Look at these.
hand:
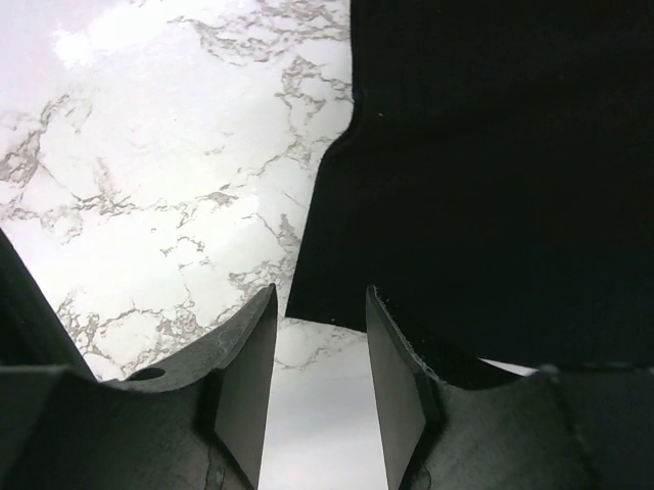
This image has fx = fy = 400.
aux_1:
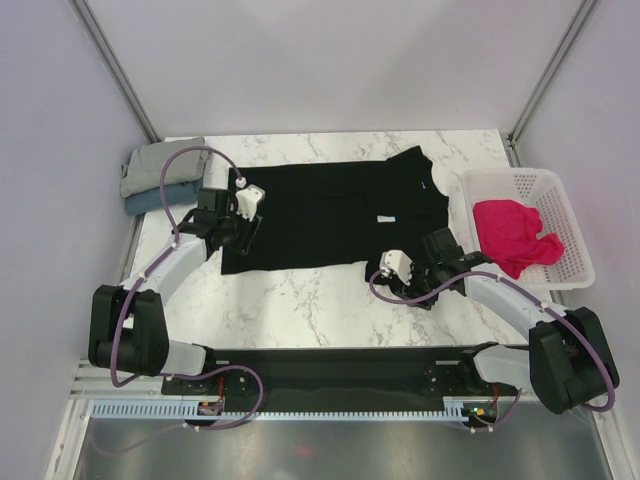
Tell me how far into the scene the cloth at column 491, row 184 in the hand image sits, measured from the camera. 16.1 cm
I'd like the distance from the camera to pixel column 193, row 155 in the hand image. 15.7 cm
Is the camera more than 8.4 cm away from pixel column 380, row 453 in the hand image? Yes
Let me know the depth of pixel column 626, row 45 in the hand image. 14.5 cm
